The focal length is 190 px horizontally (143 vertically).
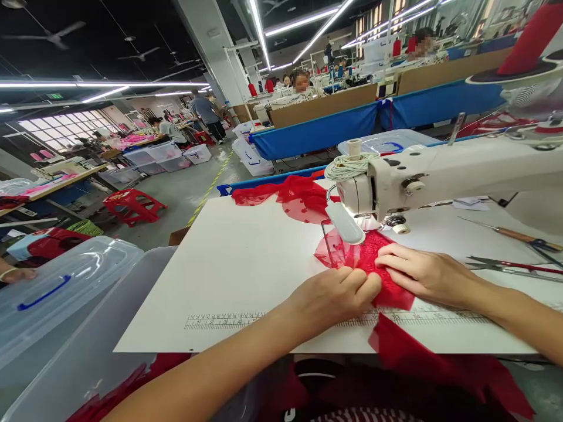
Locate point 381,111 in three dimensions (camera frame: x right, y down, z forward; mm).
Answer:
(802, -1071, 1496)

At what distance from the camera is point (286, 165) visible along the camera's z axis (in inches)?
85.24

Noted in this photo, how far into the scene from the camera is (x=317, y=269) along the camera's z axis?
34.9 cm

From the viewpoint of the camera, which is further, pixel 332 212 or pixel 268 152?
pixel 268 152

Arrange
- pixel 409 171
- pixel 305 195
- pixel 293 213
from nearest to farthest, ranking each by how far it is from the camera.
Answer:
pixel 409 171, pixel 293 213, pixel 305 195

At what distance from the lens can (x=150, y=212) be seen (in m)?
2.161

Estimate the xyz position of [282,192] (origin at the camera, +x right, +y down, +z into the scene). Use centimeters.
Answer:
(0.2, -8.0, 60.0)

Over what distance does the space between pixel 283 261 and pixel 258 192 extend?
347mm

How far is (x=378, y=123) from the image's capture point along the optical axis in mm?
1629

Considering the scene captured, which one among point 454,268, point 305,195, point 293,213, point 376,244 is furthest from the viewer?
point 305,195

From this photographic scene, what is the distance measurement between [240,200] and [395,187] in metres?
0.506

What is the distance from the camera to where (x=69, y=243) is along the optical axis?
2023 mm

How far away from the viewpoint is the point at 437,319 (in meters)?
0.248

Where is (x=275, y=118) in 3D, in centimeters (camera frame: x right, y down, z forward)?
(-4.6, -90.6, 136.4)

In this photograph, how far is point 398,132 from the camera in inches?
43.85

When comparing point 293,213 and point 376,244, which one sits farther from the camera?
point 293,213

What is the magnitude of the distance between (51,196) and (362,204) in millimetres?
3840

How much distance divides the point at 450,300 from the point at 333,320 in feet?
0.504

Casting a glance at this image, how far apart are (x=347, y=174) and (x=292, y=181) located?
408mm

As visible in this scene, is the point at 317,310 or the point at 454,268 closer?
the point at 317,310

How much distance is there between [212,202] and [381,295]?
0.595 m

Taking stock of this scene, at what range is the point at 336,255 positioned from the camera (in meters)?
0.348

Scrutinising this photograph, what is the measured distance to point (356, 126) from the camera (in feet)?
5.153
